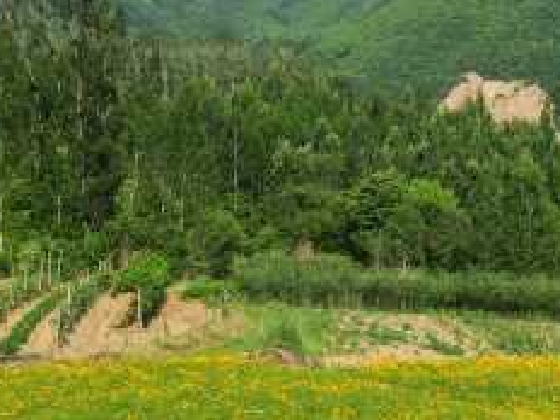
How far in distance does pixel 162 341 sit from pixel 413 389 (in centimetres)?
3642

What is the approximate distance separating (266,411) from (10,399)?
843 centimetres

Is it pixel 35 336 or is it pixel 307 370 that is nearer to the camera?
pixel 307 370

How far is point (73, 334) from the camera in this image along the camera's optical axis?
78.3 meters

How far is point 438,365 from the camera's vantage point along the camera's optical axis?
50.0 m

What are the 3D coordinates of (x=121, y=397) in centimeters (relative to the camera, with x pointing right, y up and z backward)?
(-518, -620, -3827)

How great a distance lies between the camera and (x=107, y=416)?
117 ft

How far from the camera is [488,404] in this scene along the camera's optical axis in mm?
41800

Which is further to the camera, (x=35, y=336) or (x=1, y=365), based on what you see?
(x=35, y=336)

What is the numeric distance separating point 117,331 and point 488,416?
46.7 meters

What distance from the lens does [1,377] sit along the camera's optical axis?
141ft

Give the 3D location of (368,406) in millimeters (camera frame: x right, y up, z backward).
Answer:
(2948, -6614, -37858)

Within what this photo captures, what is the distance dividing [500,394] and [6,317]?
45.1 meters

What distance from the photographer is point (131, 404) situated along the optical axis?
37266 millimetres

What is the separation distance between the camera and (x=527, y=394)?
4394 centimetres

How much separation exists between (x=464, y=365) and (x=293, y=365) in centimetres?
756

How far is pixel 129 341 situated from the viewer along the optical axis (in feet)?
254

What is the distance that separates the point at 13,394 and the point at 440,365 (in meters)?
19.2

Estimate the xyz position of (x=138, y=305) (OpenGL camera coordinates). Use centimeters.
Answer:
(-934, -642, -7760)

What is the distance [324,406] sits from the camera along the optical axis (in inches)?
1488
